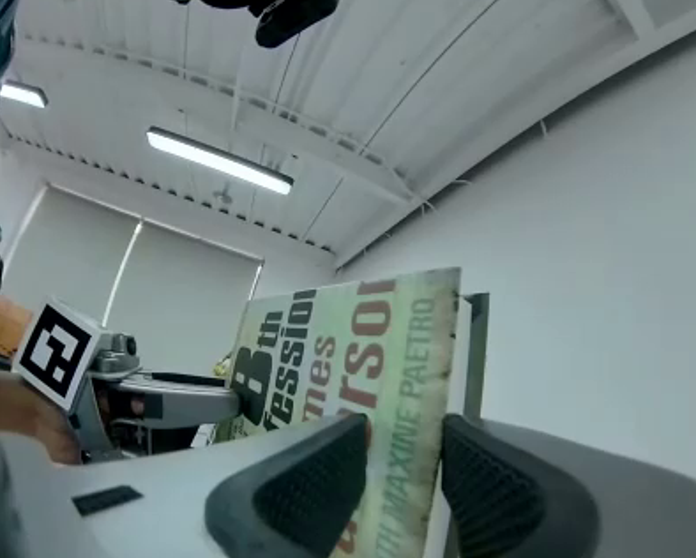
In this picture, how far from the camera is the spot at (189,251) (feet)?
11 ft
How much is the distance from the spot at (348,188) to the spot at (502,64) (feet)?
5 ft
Is the spot at (348,188) out past 3.6 ft from the camera? (yes/no)
yes
i need the depth for the spot at (502,64)
I need it in feet.
3 ft
How much distance separates the camera from the spot at (244,64) (feet)?
5 ft
Tell me the distance from the viewpoint to the spot at (294,283). I need it in feet.
12 ft
For this image, determine the depth of the spot at (288,62). I need it in feet.
5 ft
From this vantage point, how far off is the spot at (414,193) (feet)?
6 ft
